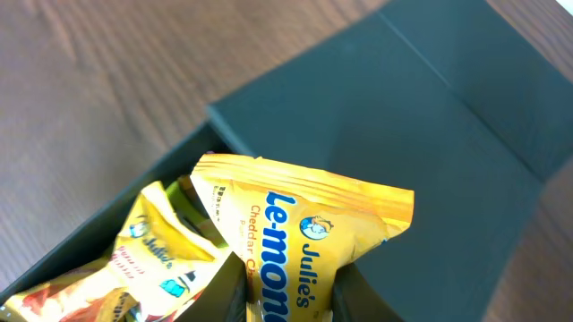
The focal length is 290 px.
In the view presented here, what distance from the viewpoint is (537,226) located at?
0.234 m

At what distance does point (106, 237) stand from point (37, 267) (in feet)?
0.132

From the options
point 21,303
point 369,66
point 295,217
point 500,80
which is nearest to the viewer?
point 295,217

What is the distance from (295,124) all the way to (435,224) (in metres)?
0.112

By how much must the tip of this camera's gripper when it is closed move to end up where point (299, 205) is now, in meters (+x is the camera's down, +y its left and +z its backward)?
(-0.023, -0.004, 0.019)

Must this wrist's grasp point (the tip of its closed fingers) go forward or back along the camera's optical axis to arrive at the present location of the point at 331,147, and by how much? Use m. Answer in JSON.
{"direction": "forward", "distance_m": 0.089}

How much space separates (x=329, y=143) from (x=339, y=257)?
0.394ft

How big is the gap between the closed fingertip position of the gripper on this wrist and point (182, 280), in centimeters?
13.4

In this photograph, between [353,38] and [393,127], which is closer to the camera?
[393,127]

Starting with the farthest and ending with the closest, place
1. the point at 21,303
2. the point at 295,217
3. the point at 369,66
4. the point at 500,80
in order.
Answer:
the point at 500,80
the point at 369,66
the point at 21,303
the point at 295,217

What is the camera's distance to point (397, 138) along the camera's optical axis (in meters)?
0.204

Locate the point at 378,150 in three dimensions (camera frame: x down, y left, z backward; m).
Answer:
(-0.006, -0.063, -0.195)

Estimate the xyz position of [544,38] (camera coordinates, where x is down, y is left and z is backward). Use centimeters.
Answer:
(-10.4, -22.4, -24.7)

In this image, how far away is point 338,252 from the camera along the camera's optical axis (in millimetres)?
71

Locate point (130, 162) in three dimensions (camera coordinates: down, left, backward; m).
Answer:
(0.002, 0.132, -0.249)

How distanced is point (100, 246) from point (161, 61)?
0.159 m

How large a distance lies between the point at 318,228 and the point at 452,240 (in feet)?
0.513

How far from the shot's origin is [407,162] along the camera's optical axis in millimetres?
199

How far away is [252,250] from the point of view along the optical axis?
7.3 centimetres

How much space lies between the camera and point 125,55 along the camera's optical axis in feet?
0.846

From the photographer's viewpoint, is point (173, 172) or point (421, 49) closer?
point (173, 172)

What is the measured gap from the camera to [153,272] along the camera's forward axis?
170 millimetres

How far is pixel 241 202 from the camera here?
78 mm

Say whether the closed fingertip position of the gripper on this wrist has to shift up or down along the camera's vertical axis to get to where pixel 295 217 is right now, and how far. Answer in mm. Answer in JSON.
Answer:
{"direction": "up", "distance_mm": 20}

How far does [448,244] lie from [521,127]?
137 mm

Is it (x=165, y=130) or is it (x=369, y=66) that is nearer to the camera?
(x=369, y=66)

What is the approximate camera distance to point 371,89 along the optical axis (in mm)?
214
